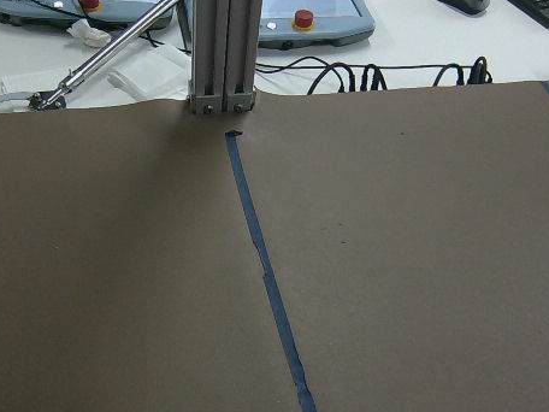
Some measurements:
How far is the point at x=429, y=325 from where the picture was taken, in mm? Looks like 446 mm.
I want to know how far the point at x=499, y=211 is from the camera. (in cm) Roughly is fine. It's about 55 cm away.
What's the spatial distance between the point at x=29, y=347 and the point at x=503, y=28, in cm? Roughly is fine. Estimated: 93 cm.
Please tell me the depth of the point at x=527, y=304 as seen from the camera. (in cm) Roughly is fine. Around 47 cm.
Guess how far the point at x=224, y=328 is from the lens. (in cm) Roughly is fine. Maybe 42 cm.
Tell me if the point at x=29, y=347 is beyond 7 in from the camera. Yes.
